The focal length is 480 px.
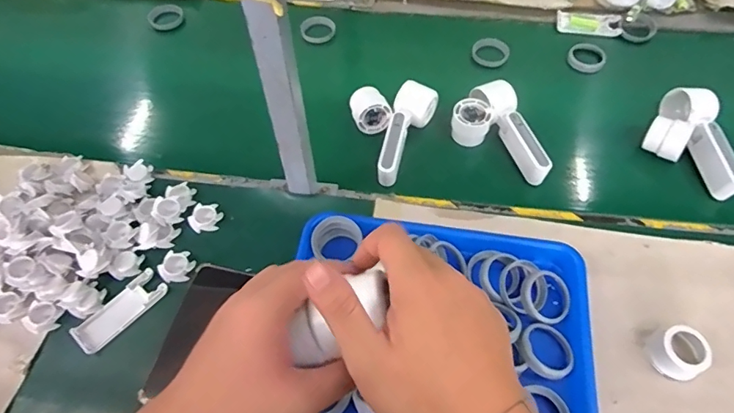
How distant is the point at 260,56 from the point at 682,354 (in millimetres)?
537

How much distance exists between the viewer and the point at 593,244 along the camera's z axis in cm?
62.1

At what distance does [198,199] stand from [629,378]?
566 mm

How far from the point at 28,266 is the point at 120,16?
2.321 ft

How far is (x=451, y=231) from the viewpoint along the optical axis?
58.9 cm

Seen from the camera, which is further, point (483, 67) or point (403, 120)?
point (483, 67)

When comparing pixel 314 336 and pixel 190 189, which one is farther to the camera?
pixel 190 189

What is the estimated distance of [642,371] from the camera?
533 mm

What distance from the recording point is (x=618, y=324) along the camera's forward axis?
1.849 ft

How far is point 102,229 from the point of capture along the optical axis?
2.061 ft

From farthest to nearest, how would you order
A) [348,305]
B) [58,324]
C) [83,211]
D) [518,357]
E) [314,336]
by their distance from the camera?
[83,211] > [58,324] > [518,357] > [314,336] > [348,305]

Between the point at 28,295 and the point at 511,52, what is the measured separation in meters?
0.801

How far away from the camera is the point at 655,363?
1.734 feet

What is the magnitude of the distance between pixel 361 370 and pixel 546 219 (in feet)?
1.509

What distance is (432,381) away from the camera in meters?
0.257

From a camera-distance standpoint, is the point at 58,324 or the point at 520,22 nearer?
the point at 58,324

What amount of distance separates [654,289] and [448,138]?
35.3 centimetres

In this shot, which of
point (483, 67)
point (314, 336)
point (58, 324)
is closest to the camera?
point (314, 336)

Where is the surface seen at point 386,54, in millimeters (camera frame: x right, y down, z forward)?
(36, -283, 894)

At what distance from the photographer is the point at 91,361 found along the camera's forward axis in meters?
0.561

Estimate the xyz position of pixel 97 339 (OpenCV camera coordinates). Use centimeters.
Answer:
(-31.5, 15.5, 56.5)

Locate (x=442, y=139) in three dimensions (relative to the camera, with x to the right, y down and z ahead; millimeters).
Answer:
(119, -106, 760)

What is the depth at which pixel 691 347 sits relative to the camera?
0.518m
